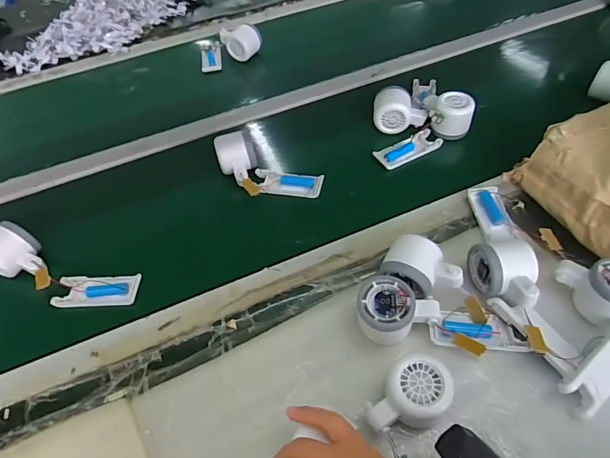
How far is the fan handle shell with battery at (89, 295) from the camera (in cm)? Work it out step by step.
Endpoints: (52, 297), (137, 294)
True size ≈ 10.7 cm
Size in pixels = √((137 - 52)² + (297 - 294)²) = 85 px
Focal length ≈ 410 px
Distance = focal length × true size / size in pixels = 410 × 10.7 / 85 = 51.6 cm
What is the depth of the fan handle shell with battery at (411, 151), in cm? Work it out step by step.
Endpoints: (381, 164), (440, 138)
True size ≈ 9.9 cm
Size in pixels = √((440 - 381)² + (164 - 138)²) = 64 px
Distance = focal length × true size / size in pixels = 410 × 9.9 / 64 = 63.4 cm
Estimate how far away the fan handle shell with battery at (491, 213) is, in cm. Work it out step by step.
Endpoints: (480, 187), (502, 240)
True size ≈ 7.4 cm
Size in pixels = √((502 - 480)² + (240 - 187)²) = 57 px
Distance = focal length × true size / size in pixels = 410 × 7.4 / 57 = 53.2 cm
